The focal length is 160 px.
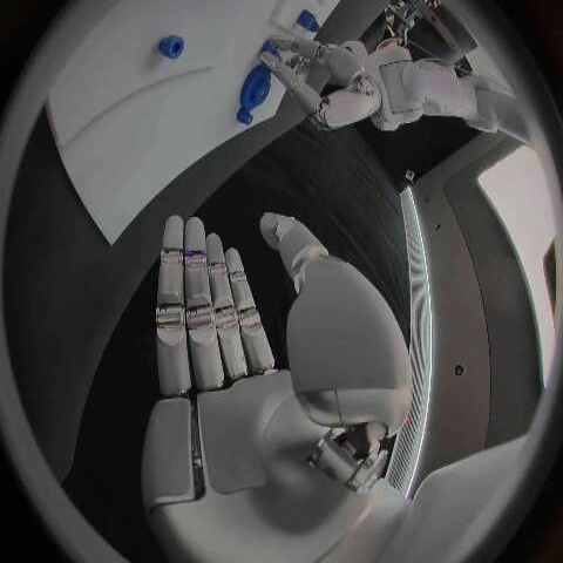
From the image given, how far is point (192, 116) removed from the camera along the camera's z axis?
0.422 ft

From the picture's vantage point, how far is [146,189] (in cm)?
13.2

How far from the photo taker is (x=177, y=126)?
4.71 inches

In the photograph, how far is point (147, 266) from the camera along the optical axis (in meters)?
0.233

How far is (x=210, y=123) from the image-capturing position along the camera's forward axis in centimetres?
16.3
